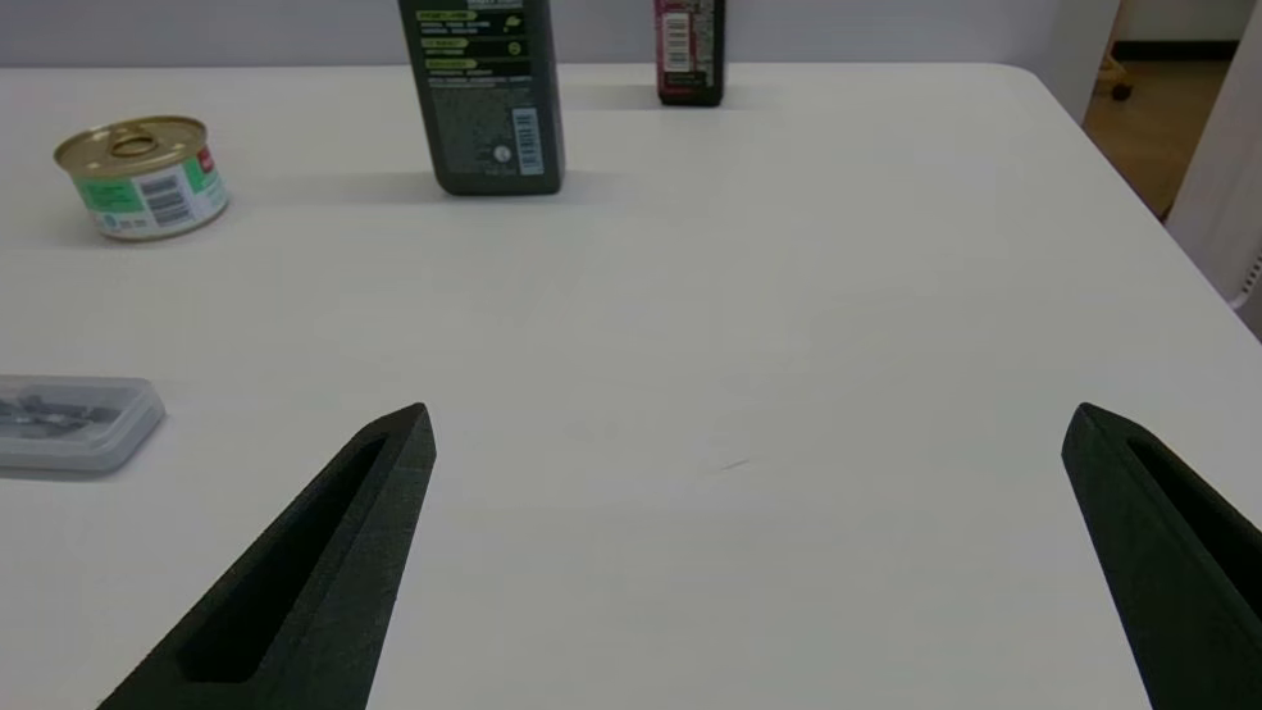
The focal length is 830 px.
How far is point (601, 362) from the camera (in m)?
0.37
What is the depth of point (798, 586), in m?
0.29
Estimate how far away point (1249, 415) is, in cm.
34.0
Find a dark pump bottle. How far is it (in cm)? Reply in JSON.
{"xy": [477, 40], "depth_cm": 39.4}
